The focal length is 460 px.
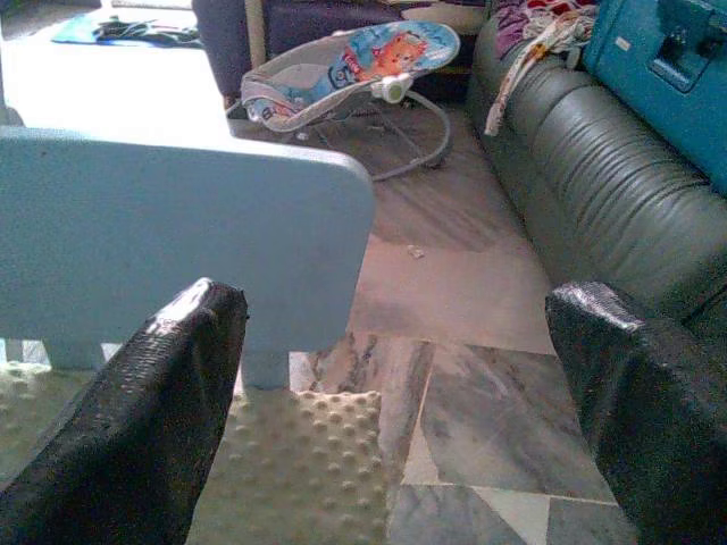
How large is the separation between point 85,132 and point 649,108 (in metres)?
0.89

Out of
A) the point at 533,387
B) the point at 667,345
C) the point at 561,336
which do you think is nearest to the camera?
the point at 667,345

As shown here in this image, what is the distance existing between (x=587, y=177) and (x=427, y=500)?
646 millimetres

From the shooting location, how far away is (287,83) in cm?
140.1

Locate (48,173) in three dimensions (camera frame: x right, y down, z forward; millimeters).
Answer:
(-215, -66, 314)

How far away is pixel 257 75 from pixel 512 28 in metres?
0.73

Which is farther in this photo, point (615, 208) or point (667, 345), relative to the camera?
point (615, 208)

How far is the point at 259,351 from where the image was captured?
41.8 cm

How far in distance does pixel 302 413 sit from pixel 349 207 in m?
0.21

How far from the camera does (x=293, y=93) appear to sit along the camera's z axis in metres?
1.40

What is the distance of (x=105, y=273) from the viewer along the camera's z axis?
363 mm

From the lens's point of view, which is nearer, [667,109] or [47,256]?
[47,256]

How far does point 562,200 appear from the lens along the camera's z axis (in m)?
0.95

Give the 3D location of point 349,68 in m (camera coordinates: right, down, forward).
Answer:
(-0.045, -0.626, 1.439)

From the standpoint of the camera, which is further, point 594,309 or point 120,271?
point 120,271

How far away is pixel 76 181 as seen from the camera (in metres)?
0.32

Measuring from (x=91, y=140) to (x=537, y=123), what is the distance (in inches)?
38.24

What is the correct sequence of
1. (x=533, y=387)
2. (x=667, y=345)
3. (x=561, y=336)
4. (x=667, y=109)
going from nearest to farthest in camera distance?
(x=667, y=345)
(x=561, y=336)
(x=667, y=109)
(x=533, y=387)

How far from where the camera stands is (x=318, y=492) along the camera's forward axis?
1.234 ft

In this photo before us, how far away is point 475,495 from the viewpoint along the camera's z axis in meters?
0.78

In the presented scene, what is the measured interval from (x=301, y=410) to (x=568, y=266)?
2.443 feet

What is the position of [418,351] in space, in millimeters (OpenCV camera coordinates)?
(114, 172, 965)

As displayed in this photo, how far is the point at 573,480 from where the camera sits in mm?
809
